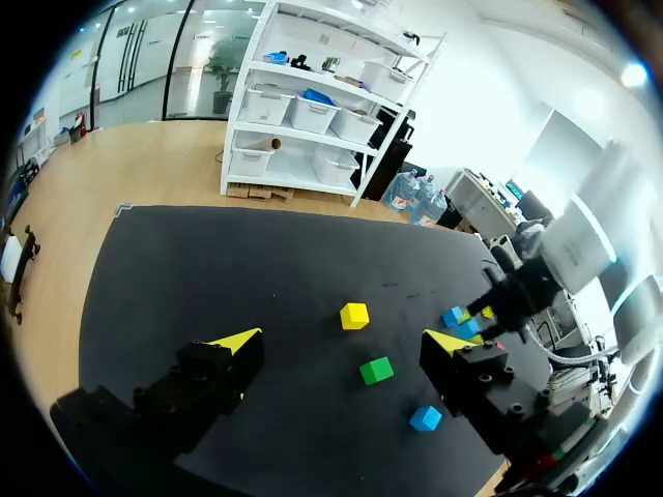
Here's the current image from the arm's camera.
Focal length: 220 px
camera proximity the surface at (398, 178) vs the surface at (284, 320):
the surface at (284, 320)
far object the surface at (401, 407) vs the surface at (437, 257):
the surface at (437, 257)
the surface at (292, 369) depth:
24.2 cm
